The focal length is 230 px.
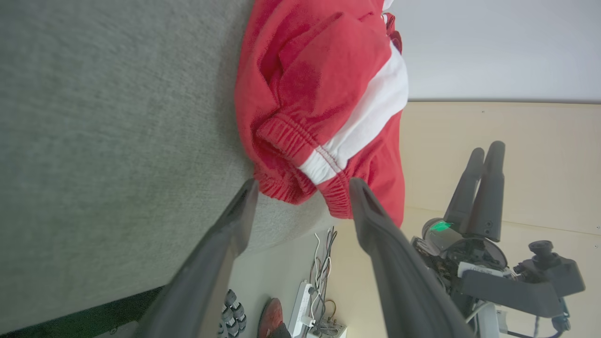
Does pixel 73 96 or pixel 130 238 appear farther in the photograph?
pixel 130 238

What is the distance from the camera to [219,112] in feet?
0.421

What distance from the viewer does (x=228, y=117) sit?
136mm

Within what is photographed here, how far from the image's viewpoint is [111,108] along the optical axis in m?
0.082

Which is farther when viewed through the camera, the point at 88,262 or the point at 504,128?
the point at 504,128

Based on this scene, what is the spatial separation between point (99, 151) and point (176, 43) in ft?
0.185

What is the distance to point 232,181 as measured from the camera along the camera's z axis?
0.492 ft

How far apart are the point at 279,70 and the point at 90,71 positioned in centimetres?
7.6

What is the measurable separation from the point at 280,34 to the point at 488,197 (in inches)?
7.51

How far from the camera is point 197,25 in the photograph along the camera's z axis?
10.5 cm

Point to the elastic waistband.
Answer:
(286, 138)

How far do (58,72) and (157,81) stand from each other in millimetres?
33

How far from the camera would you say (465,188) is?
191 mm

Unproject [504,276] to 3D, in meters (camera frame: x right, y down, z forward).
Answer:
(0.148, 0.071, 0.156)

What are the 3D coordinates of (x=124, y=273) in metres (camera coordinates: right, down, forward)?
(-0.082, 0.044, 0.102)

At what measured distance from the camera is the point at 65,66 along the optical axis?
67 millimetres

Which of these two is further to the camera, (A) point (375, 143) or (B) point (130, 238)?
(A) point (375, 143)

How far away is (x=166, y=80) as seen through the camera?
0.320 feet
